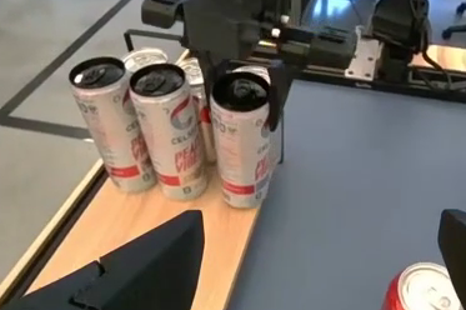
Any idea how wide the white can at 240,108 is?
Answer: ~0.054m
